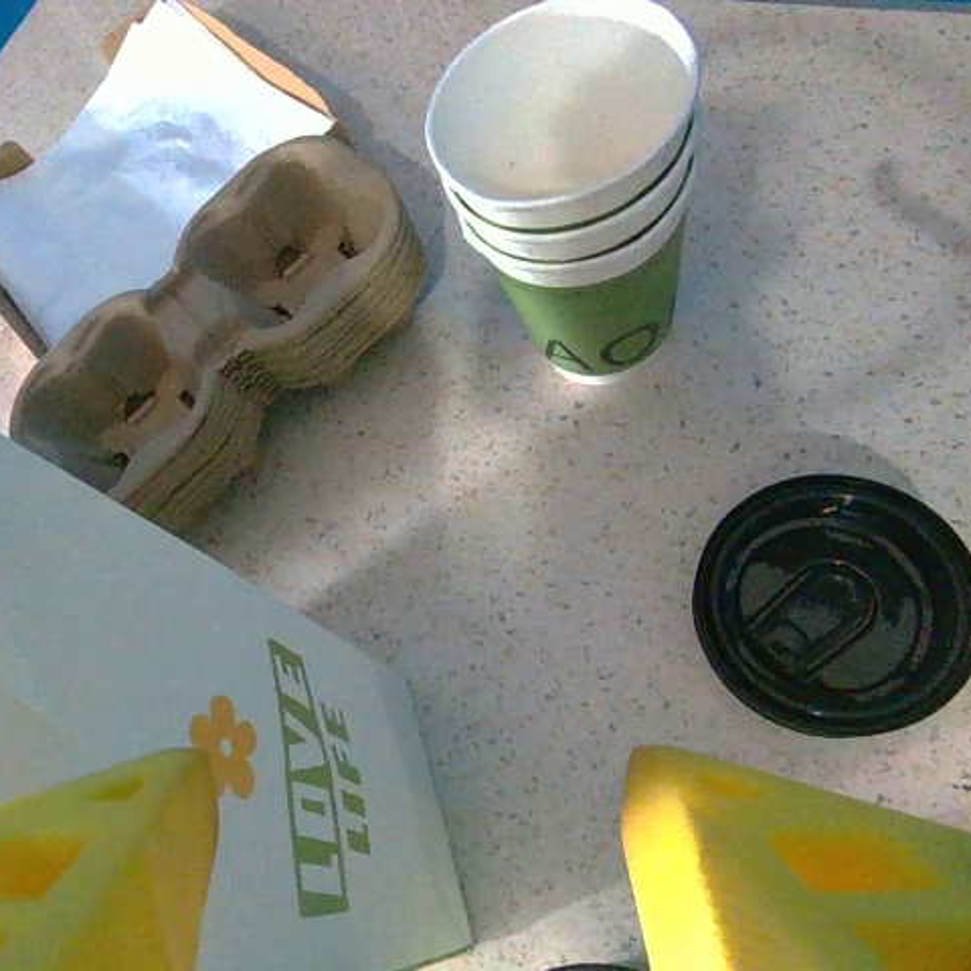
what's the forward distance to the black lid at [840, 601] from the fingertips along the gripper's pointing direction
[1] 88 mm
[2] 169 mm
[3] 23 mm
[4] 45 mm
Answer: 2
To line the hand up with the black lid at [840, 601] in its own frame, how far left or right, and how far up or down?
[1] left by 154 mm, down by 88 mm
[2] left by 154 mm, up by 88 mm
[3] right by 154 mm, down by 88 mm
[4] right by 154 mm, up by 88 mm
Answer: 3
